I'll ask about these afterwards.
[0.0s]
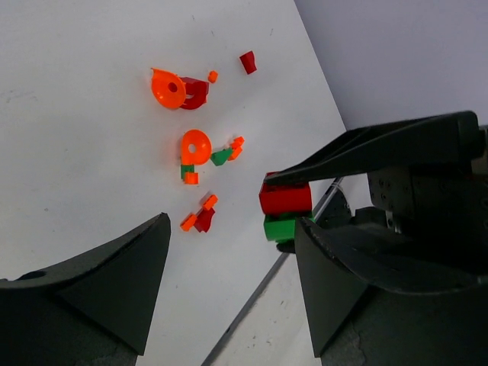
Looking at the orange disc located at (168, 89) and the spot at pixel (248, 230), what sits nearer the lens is the orange disc located at (168, 89).
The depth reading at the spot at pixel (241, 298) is 45.9 centimetres.
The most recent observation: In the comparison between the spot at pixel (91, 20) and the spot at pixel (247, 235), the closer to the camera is the spot at pixel (91, 20).
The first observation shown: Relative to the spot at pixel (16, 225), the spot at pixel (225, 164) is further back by 17.9 centimetres.
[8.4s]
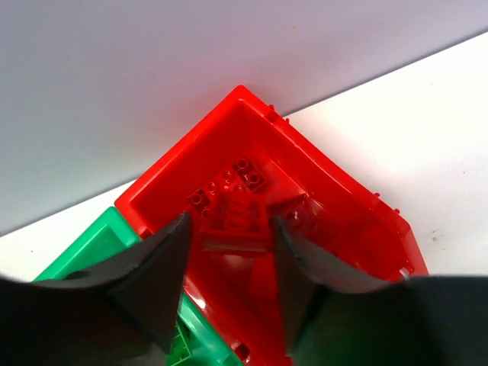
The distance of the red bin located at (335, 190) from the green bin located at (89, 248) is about 16.7 centimetres.
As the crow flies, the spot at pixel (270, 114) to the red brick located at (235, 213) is 7.8 centimetres.
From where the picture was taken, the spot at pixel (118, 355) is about 7.1 centimetres away.
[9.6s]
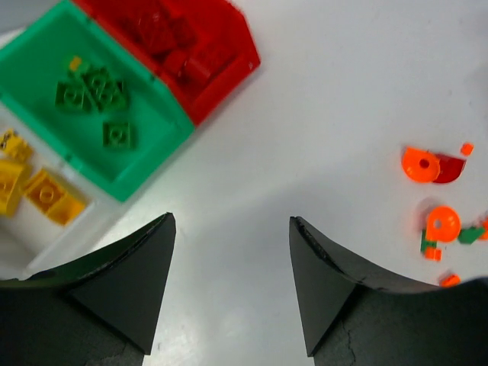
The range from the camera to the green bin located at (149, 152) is 32.6 centimetres.
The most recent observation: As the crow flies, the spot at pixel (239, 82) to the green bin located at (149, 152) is 14.3 centimetres.
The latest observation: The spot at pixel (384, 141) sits 41.6 centimetres from the camera.
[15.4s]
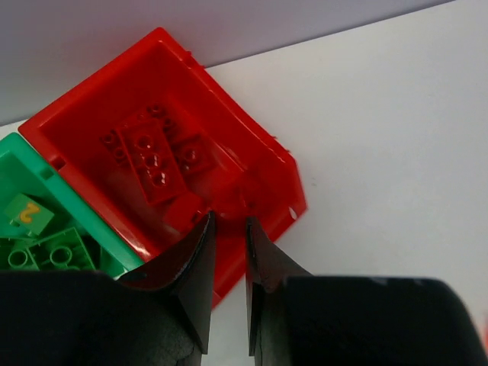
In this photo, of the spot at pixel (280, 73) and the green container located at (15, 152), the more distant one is the spot at pixel (280, 73).
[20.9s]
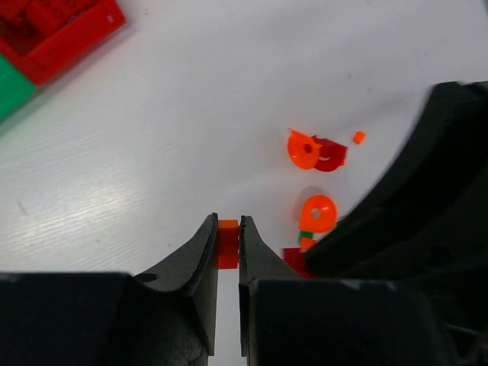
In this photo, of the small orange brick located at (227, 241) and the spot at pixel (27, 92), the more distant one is the spot at pixel (27, 92).
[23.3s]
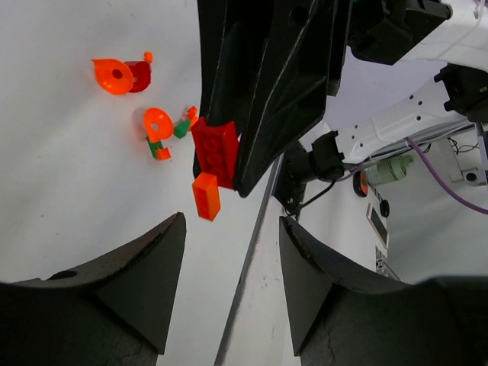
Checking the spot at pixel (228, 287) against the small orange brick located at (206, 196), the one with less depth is the small orange brick located at (206, 196).
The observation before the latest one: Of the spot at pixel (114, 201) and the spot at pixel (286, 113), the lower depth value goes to the spot at pixel (114, 201).
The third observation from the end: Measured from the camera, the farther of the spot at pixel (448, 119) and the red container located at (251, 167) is the spot at pixel (448, 119).
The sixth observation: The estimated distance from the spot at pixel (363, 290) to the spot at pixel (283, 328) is 51.8 centimetres.
